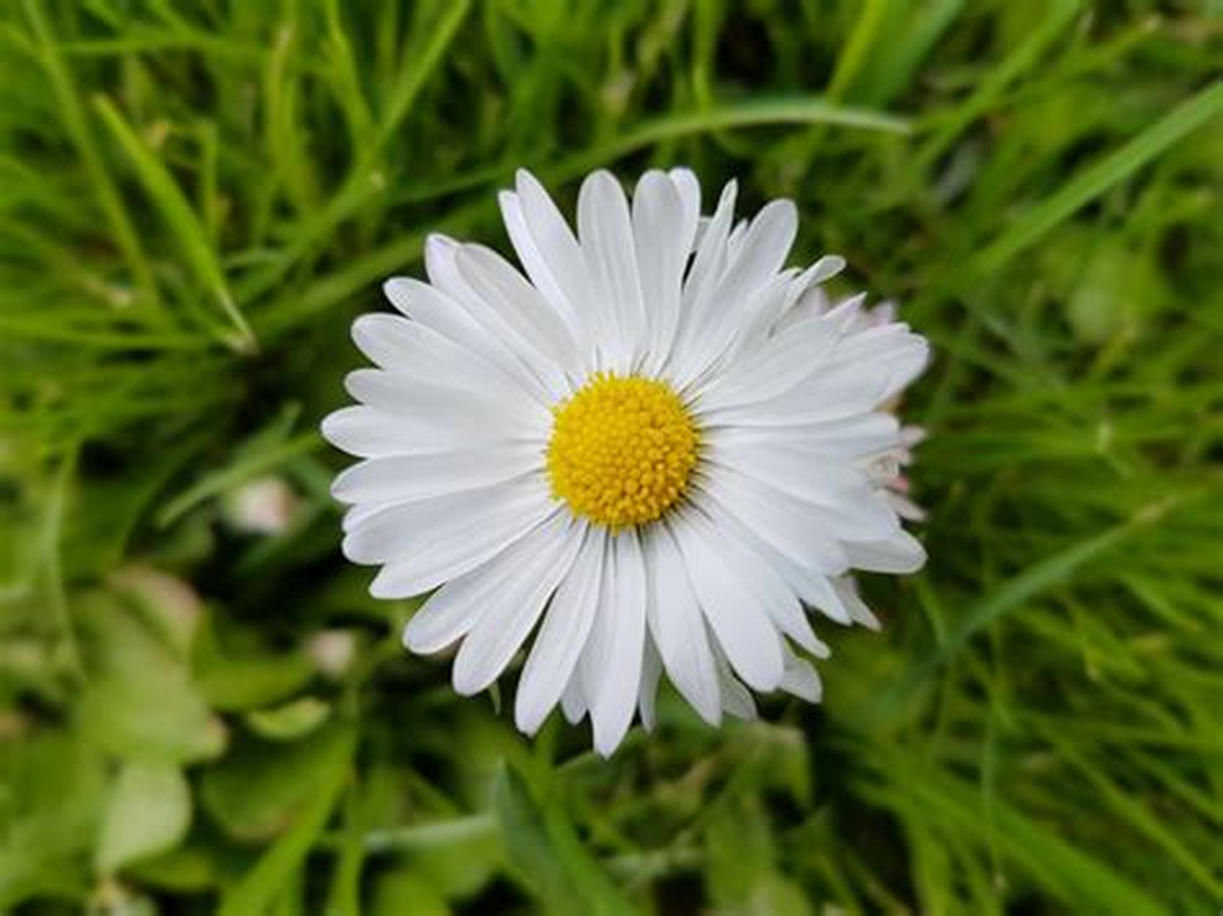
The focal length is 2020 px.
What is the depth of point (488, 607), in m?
0.088
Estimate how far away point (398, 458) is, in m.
0.086
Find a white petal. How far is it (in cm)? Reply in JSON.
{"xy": [617, 646], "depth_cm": 8.6}
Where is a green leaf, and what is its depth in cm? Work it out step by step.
Position in the image: (140, 692)
Edges: (78, 602), (189, 762)
Size in pixels = sqrt((189 - 78)**2 + (762 - 602)**2) = 195 px
True size ~ 1.1 cm
Distance from the camera = focal length * true size / size in pixels = 2020 * 1.1 / 195 = 11.4 cm
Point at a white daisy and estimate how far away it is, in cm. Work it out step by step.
Position in the image: (623, 455)
Edges: (323, 429), (891, 465)
Size in pixels = sqrt((891 - 323)**2 + (465 - 429)**2) = 569 px
True size ~ 2.4 cm
Distance from the camera = focal length * true size / size in pixels = 2020 * 2.4 / 569 = 8.5 cm
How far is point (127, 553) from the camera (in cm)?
12.1
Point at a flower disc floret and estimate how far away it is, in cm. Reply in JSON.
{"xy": [620, 450], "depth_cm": 8.8}
